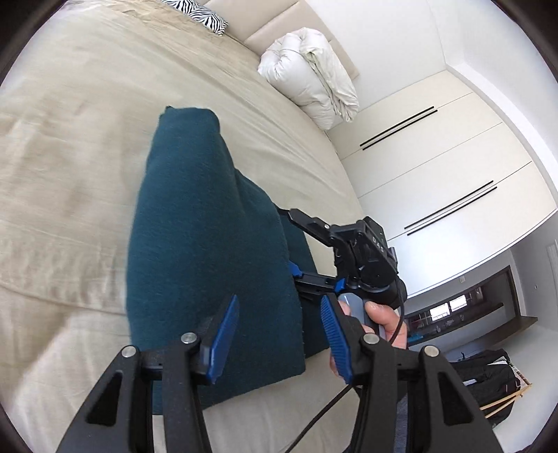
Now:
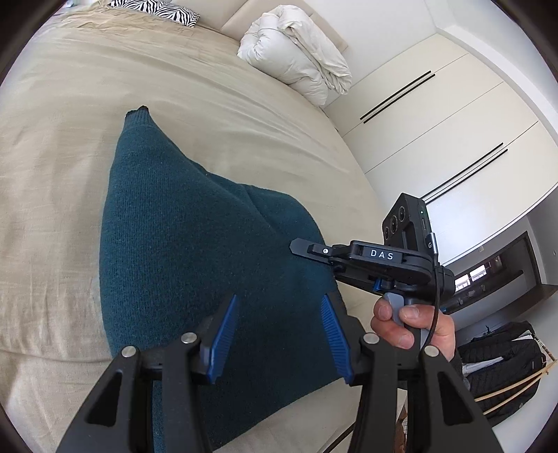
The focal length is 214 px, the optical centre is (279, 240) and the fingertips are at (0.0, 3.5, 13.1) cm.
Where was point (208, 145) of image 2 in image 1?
[239, 156]
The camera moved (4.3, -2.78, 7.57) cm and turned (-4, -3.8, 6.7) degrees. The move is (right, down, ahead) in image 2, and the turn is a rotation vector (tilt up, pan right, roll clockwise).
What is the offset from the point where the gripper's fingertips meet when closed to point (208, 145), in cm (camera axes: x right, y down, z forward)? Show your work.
In image 1: (239, 156)
Lens distortion: too large to triangulate
Depth by eye ≈ 27.9 cm
Right of the camera ≈ -10.5 cm
Down from the camera ≈ -13.9 cm
Offset = (right, down, depth) - fingertips = (-10.5, -13.9, 27.9) - (0.0, 3.5, 13.1) = (-10.5, -17.4, 14.8) cm
Between the fingers? no
